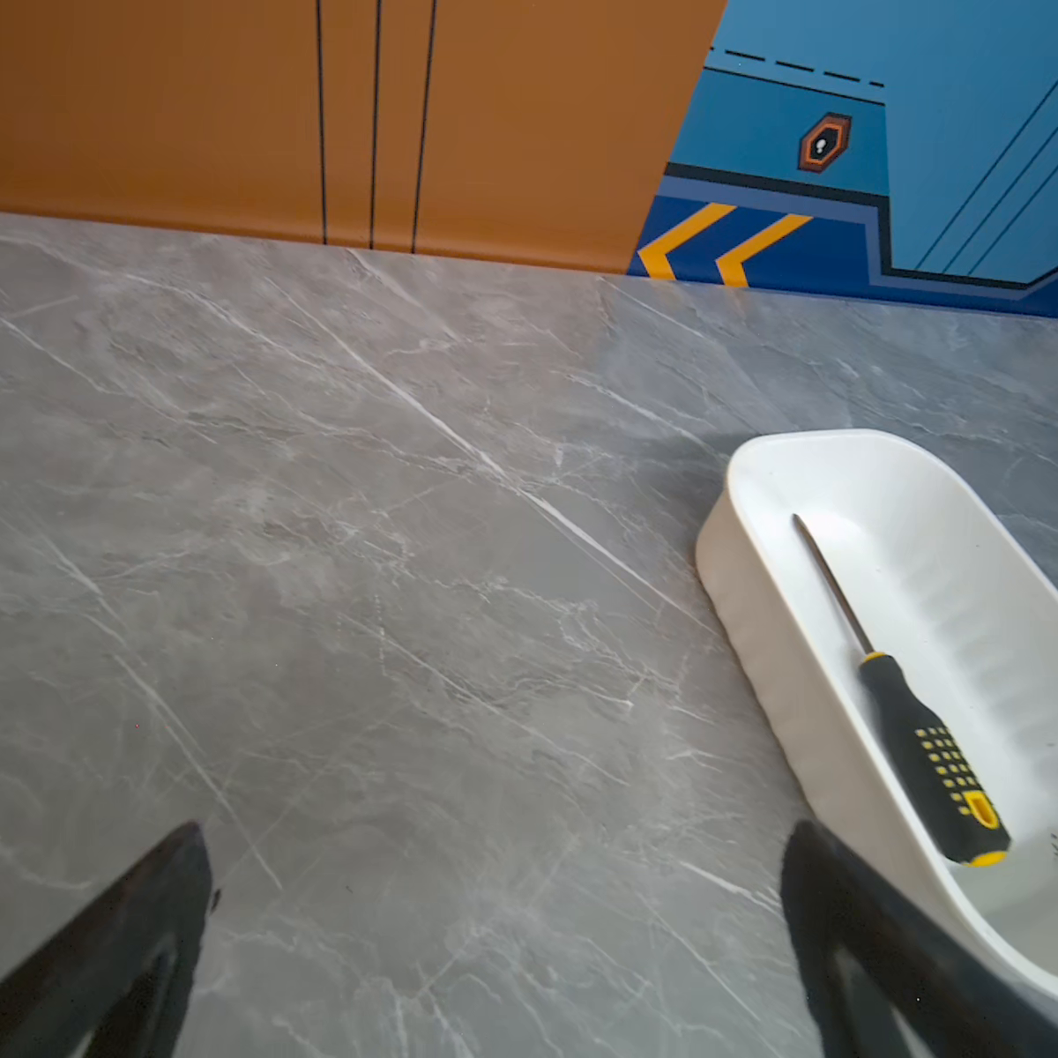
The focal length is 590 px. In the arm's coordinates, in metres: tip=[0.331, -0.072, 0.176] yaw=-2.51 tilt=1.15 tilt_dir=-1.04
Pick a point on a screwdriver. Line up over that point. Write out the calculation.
Screwdriver: at (942, 784)
Spot straight below the gripper: (409, 959)
Gap right in the picture ≈ 0.233 m
Gap up in the picture ≈ 0.060 m
Picture right, in the arm's axes = (cos(yaw), sin(yaw)) = (cos(-2.51), sin(-2.51)) = (-0.807, -0.590)
Picture up, in the arm's axes = (-sin(yaw), cos(yaw)) = (0.590, -0.807)
Move = gap right · picture right + gap up · picture up = 0.233 · (-0.807, -0.590) + 0.060 · (0.590, -0.807) = (-0.153, -0.186) m
New position = tip + move = (0.331, -0.072) + (-0.153, -0.186) = (0.178, -0.258) m
Length of the move = √((-0.153)² + (-0.186)²) = 0.241 m
Lined up before the move (within 0.02 m)? 0.241 ≥ 0.02, so no
